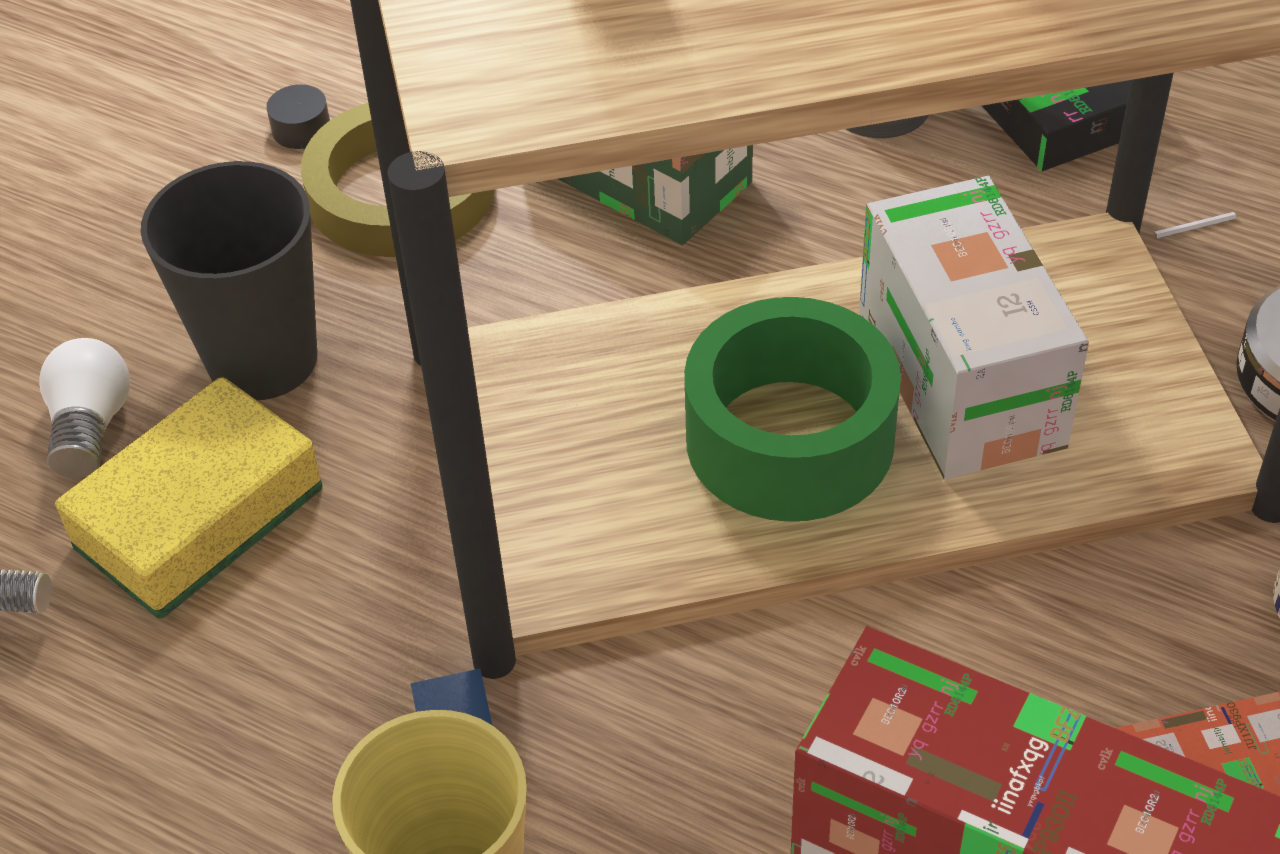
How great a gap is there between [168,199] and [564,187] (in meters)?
0.238

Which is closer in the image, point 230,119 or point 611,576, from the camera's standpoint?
point 611,576

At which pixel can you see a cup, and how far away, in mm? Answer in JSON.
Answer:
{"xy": [250, 305], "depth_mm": 979}

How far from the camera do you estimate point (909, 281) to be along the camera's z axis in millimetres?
954

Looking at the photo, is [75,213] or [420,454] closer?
[420,454]

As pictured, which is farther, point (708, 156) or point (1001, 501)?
point (708, 156)

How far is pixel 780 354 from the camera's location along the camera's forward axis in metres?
1.003

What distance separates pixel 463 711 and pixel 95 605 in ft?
0.672

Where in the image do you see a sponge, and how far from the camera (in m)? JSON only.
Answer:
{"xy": [190, 496], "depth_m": 0.956}

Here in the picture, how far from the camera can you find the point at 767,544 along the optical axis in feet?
3.125

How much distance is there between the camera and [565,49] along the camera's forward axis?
74.1 centimetres

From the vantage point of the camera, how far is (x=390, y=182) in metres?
0.699

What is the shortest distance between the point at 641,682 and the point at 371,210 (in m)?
0.329

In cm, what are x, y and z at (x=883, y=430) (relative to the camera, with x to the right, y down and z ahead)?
(11.4, 0.2, 94.2)

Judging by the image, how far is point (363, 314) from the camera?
1.081 meters

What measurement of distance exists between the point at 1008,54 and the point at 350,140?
51.3 cm

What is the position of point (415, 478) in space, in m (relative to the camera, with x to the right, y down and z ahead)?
(-0.112, 0.026, 1.006)

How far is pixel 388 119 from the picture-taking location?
36.41 inches

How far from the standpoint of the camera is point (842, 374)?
0.998 m
